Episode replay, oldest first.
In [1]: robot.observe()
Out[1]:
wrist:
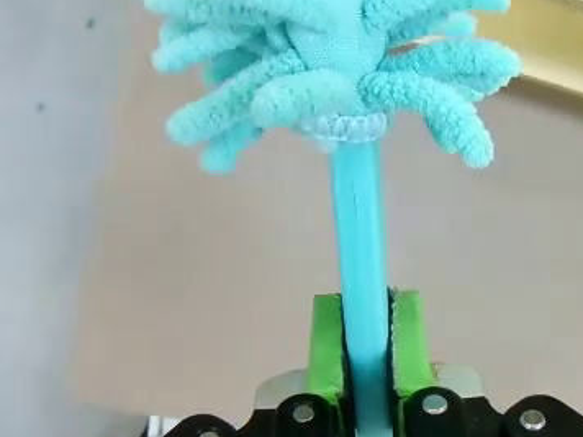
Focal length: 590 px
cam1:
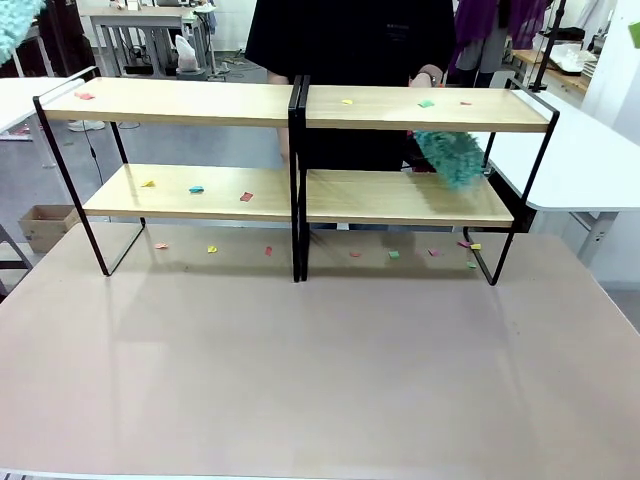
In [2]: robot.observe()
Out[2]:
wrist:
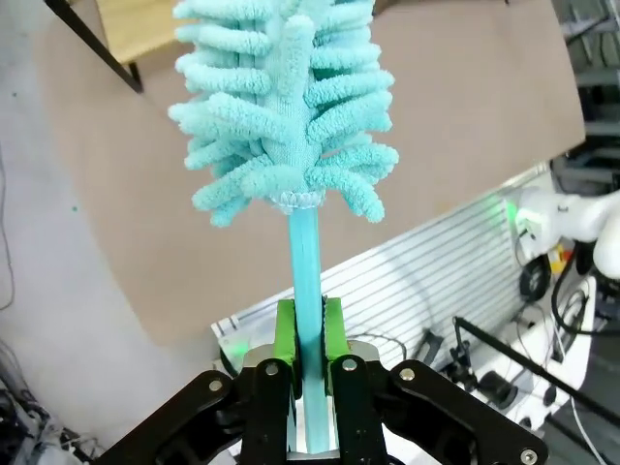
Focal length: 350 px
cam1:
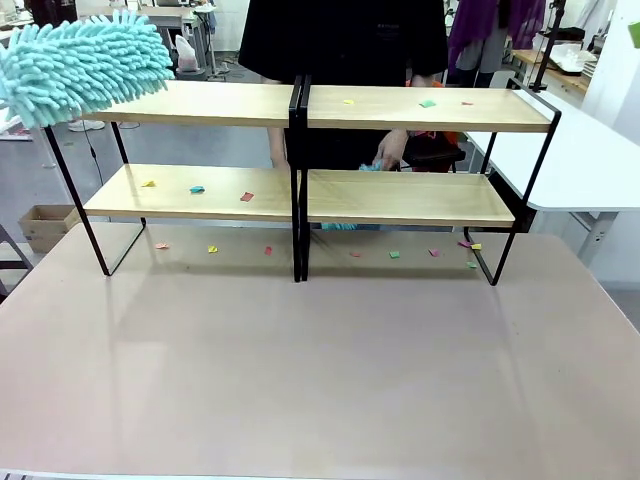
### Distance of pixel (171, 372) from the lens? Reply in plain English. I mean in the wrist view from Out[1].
That's 607 millimetres.

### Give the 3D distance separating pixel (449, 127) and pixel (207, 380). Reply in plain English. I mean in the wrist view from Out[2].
Around 666 millimetres, point to point.

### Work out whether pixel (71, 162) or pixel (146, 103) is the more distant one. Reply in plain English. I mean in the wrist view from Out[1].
I think pixel (71, 162).

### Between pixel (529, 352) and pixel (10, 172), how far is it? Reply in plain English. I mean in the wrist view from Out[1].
Close to 1276 millimetres.

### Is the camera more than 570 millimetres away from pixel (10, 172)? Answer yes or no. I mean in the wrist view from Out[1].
Yes.

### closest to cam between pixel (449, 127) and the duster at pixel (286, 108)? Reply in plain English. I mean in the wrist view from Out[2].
Going with the duster at pixel (286, 108).

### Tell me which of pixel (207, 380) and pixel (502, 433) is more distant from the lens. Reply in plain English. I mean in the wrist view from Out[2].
pixel (207, 380)

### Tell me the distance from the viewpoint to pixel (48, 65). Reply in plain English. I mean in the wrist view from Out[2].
Approximately 401 millimetres.

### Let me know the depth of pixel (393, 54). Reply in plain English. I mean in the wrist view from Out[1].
Roughly 103 millimetres.

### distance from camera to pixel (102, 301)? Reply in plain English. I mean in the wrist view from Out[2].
Looks like 1314 millimetres.

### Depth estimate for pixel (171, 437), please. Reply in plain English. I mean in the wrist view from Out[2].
Around 75 millimetres.

